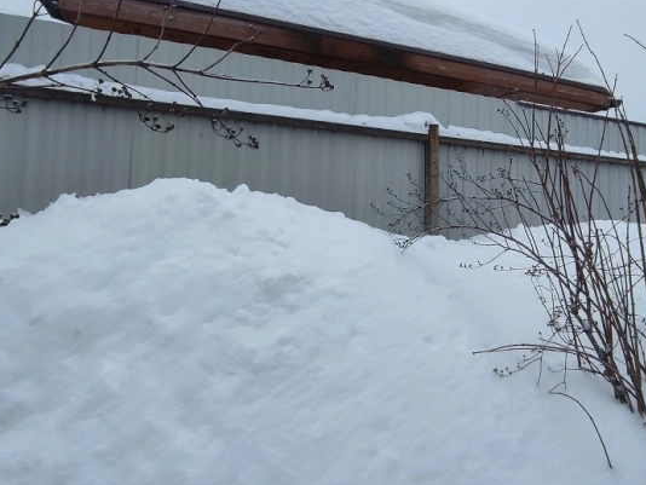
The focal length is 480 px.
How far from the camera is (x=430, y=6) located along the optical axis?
508 centimetres

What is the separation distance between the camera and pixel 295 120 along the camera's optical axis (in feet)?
12.3

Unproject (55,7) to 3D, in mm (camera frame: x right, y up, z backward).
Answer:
(-1992, 1759, -3540)

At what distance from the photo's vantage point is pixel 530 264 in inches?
132

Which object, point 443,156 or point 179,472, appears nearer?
point 179,472

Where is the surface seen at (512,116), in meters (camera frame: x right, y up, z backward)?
(1.96, 1.30, -4.78)

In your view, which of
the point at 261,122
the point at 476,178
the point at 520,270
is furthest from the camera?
the point at 476,178

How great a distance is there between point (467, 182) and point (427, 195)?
447 millimetres

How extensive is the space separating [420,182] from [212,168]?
72.1 inches

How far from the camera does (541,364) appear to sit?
2018mm

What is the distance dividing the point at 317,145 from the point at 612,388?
265 centimetres

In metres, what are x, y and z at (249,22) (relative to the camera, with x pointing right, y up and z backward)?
(-0.61, 1.86, -3.94)

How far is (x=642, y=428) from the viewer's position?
6.11 feet

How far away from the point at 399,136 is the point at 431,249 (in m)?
1.34

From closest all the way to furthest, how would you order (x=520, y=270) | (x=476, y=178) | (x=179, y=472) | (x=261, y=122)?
(x=179, y=472) → (x=520, y=270) → (x=261, y=122) → (x=476, y=178)

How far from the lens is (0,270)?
6.95 ft

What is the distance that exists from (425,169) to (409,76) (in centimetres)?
127

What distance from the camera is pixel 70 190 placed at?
10.7 ft

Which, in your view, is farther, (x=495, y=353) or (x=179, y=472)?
(x=495, y=353)

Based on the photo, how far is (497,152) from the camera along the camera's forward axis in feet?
15.0

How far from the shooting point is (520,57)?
5306mm

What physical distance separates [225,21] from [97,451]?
3.45 meters

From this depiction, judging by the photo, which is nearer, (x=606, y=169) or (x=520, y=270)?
(x=520, y=270)
